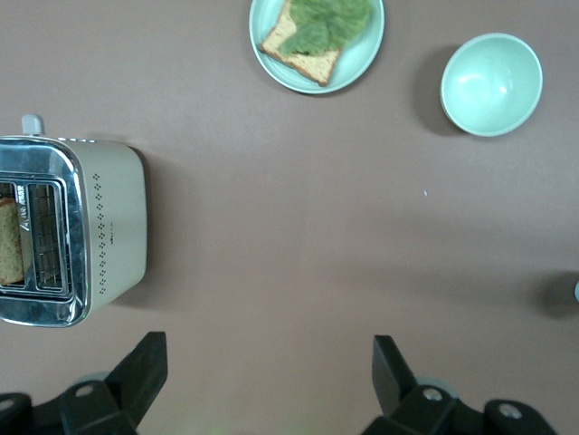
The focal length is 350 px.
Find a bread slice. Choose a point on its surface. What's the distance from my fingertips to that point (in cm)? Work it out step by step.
Where the fingertips would meet: at (270, 354), depth ≈ 16.4 cm
Bread slice: at (11, 249), depth ≈ 44.0 cm
Forward = object depth - fingertip depth = 44.0 - 16.4 = 27.6 cm
Right of the fingertips ≈ -34.6 cm
Down from the fingertips ≈ -2.6 cm
Straight-line distance = √(forward² + right² + down²) = √(27.6² + (-34.6)² + (-2.6)²) = 44.3 cm
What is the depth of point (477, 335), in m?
0.603
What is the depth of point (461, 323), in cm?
60.1
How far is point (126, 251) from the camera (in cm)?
53.9
